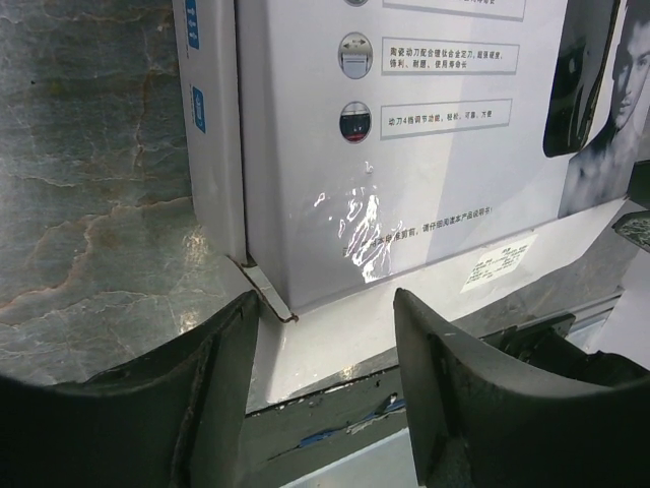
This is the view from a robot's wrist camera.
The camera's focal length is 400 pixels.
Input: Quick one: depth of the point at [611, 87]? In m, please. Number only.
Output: 0.202
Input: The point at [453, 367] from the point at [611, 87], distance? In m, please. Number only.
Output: 0.203
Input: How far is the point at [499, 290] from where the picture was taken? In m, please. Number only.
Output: 0.240
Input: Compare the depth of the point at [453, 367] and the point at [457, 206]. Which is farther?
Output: point at [457, 206]
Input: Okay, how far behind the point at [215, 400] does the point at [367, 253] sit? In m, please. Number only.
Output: 0.058
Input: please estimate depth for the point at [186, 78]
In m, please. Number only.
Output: 0.161
